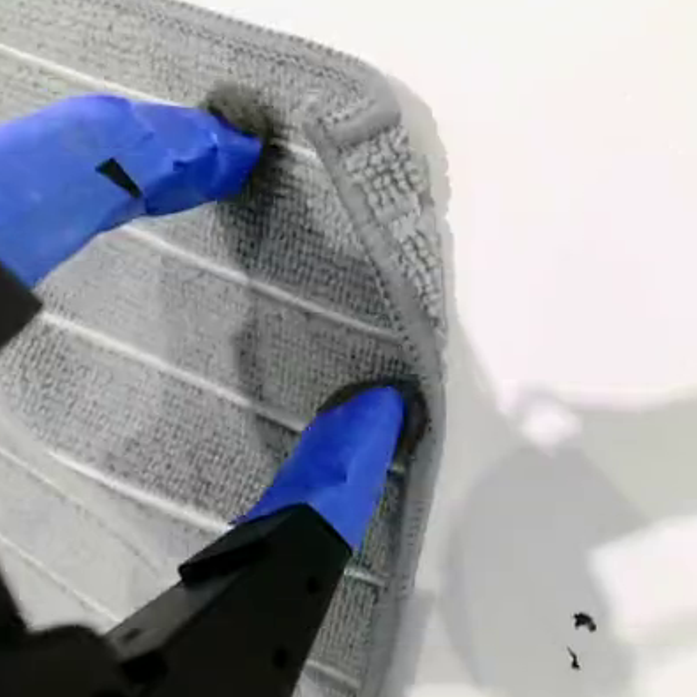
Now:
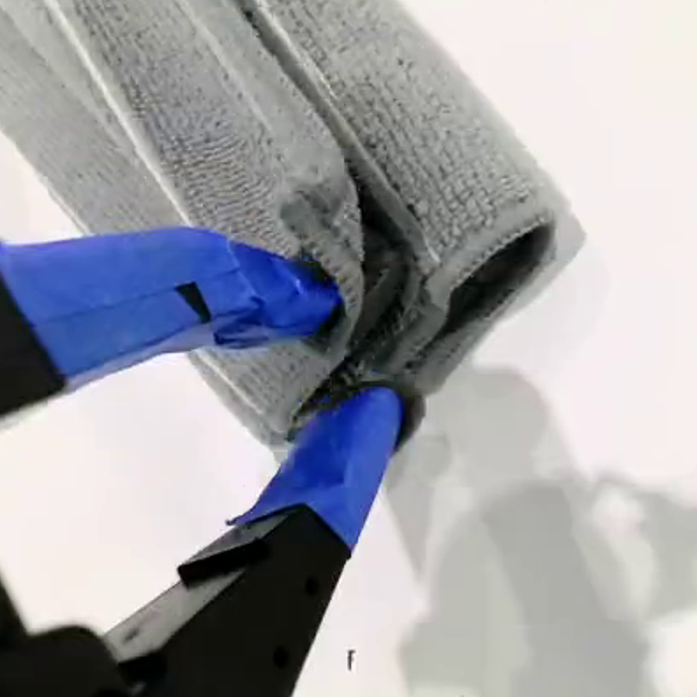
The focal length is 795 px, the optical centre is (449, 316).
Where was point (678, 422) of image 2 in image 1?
out of view
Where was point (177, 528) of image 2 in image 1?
out of view
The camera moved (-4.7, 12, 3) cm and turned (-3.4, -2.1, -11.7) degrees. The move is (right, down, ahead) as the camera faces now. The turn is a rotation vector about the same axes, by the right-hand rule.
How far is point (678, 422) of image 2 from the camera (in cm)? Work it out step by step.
Same point in image 1: out of view, so can't triangulate
Estimated depth ≈ 13.7 cm
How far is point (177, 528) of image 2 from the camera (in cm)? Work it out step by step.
Same point in image 1: out of view, so can't triangulate
Estimated depth ≈ 18.7 cm
